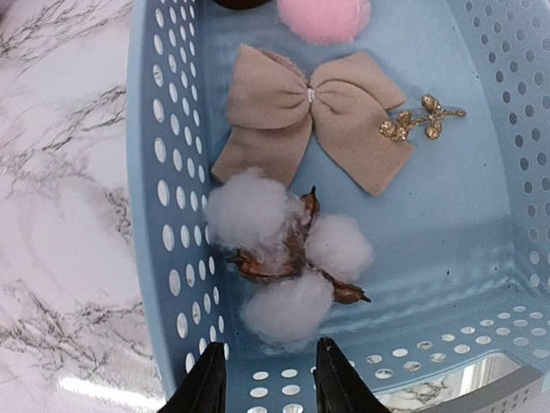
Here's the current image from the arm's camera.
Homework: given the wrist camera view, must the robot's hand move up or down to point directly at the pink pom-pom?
Up.
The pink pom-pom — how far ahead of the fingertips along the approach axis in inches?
Around 4.6 inches to go.
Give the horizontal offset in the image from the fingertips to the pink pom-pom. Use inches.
Roughly 1.2 inches right for the pink pom-pom.
